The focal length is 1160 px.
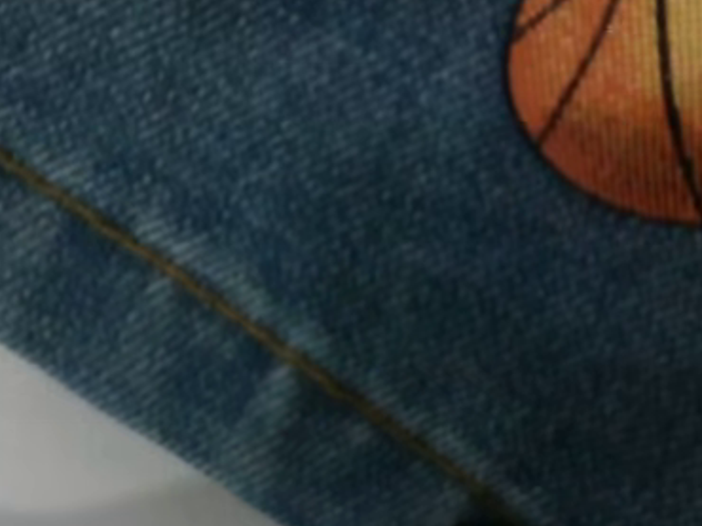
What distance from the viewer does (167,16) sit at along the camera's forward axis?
0.102 metres

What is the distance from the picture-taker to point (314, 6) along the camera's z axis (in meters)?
0.102

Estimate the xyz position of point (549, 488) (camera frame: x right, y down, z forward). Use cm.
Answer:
(1.9, 2.2, 11.4)

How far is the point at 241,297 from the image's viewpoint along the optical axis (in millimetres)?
108

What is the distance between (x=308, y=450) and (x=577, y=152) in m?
0.038

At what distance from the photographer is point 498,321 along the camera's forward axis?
10.9cm

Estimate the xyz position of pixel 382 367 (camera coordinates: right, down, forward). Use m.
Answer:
(0.003, 0.010, 0.110)

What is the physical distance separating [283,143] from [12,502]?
5.1 cm

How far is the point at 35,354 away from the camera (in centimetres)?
10.9

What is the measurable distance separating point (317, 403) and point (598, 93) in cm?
3.8

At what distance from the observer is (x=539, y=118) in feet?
0.338

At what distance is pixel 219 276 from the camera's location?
0.107 meters

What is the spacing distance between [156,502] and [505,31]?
0.061 m

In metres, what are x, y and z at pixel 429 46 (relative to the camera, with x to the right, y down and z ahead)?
(0.007, -0.018, 0.102)

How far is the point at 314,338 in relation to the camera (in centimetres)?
10.9

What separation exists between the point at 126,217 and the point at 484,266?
0.109 ft

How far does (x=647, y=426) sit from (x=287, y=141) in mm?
43

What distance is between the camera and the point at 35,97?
0.339 ft
